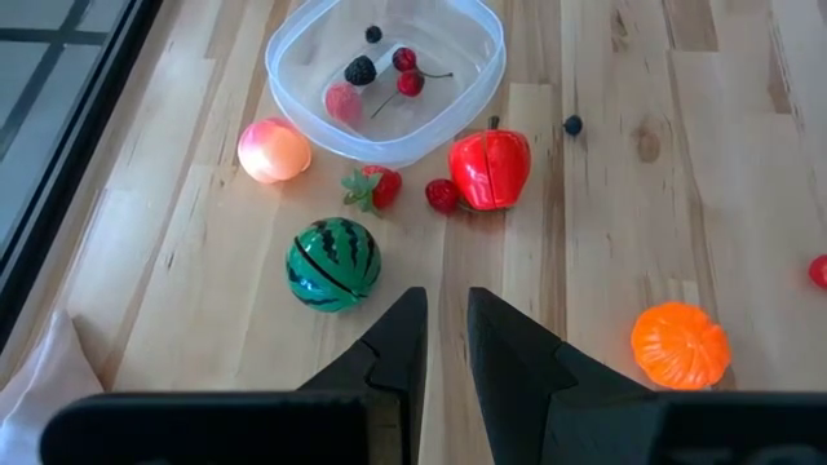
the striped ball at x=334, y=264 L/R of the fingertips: left
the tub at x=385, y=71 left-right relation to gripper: left
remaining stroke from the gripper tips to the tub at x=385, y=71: 30.6 cm
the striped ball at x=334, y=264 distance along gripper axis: 13.3 cm
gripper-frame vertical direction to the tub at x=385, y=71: up
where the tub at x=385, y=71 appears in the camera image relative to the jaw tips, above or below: above
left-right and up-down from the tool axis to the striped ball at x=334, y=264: left 6.0 cm, down 4.6 cm
